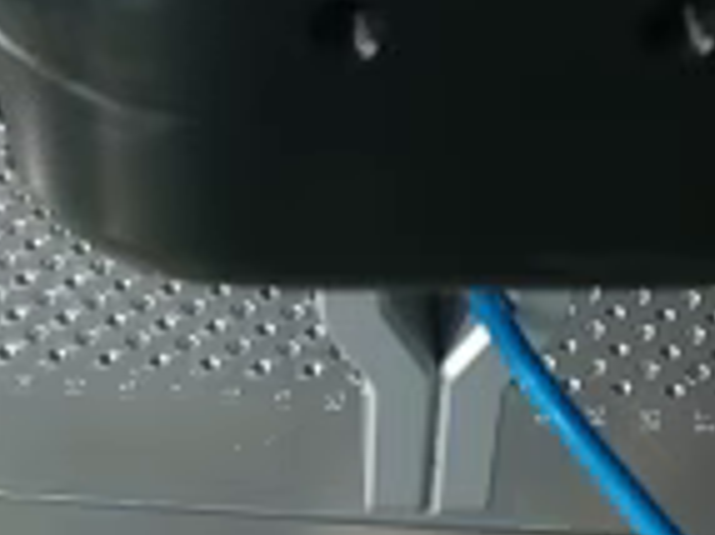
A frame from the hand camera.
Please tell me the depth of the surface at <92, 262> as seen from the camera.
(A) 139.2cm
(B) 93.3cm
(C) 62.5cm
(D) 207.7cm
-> C
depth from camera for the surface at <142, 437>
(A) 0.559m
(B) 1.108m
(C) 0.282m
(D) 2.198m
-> A
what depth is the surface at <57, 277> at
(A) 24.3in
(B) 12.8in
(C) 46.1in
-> A
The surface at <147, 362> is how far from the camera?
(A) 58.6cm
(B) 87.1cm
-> A
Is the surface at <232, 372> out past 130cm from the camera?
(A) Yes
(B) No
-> B
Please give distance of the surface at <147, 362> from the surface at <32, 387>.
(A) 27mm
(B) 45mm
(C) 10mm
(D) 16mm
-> B
